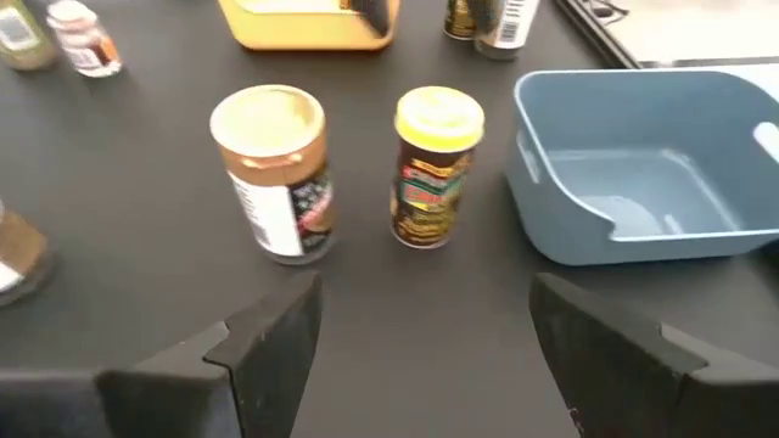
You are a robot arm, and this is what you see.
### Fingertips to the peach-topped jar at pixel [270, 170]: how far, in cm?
Approximately 12.5 cm.

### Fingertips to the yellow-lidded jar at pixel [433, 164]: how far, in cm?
Approximately 13.1 cm.

